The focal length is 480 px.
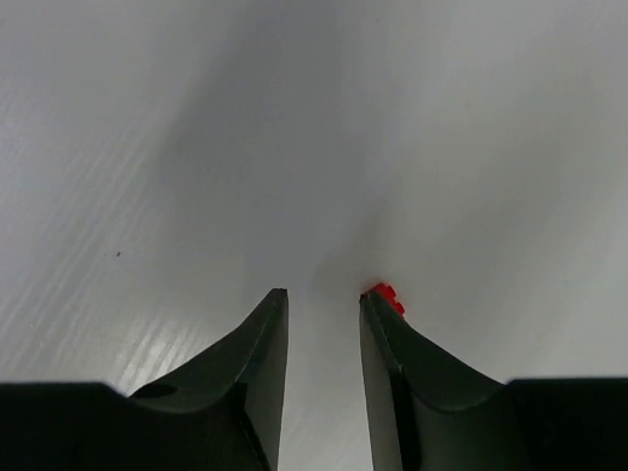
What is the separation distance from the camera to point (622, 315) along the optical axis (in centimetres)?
20.5

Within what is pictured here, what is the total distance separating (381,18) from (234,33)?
0.173 ft

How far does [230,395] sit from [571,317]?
178mm

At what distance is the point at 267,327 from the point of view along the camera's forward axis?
11.5 cm

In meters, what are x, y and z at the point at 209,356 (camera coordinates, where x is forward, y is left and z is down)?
(0.096, 0.021, 0.024)

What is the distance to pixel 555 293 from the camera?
7.83 inches

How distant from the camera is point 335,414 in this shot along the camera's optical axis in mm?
194

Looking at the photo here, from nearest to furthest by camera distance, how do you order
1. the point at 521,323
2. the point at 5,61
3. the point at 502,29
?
the point at 5,61 < the point at 502,29 < the point at 521,323

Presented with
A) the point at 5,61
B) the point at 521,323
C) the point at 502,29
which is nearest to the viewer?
the point at 5,61

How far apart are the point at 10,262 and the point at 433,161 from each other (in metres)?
0.156

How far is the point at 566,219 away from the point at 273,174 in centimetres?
12.3

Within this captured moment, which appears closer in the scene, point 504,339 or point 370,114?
point 370,114

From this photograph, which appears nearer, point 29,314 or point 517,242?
point 29,314

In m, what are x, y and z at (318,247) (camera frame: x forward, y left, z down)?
(0.181, -0.002, 0.005)

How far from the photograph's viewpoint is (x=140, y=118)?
0.166m

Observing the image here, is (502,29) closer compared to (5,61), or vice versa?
(5,61)

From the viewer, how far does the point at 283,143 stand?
17.4 cm

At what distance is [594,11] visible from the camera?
18.1 cm

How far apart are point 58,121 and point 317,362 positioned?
0.127m

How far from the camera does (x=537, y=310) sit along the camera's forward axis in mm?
199

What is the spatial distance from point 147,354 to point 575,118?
0.191m

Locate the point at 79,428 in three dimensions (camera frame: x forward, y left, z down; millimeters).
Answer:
(36, 18, 14)

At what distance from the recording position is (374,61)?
173 mm
